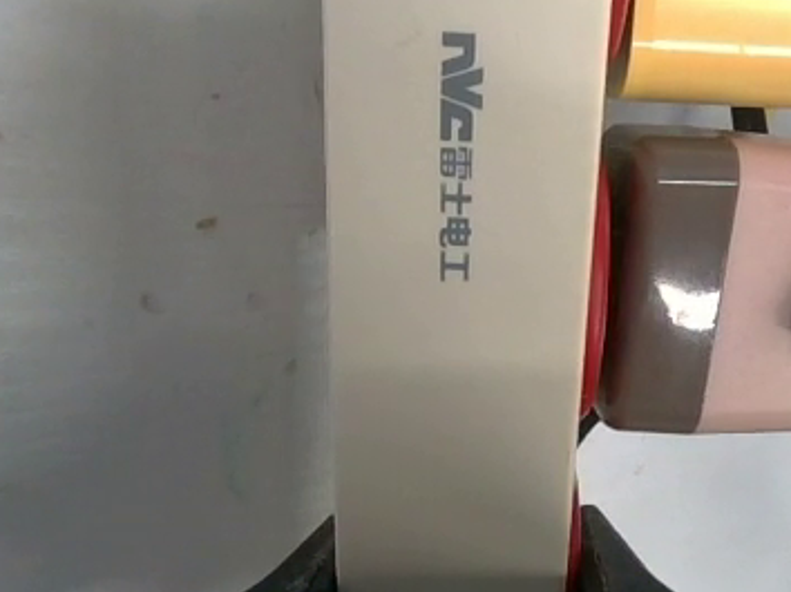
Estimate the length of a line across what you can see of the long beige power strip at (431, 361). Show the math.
Actual size: about 2.7 cm
Opposite edges: (331, 361), (579, 361)
Size in the image = 579 - 331 = 248 px
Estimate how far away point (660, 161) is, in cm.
11.0
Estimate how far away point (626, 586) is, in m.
0.103
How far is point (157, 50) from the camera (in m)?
0.128
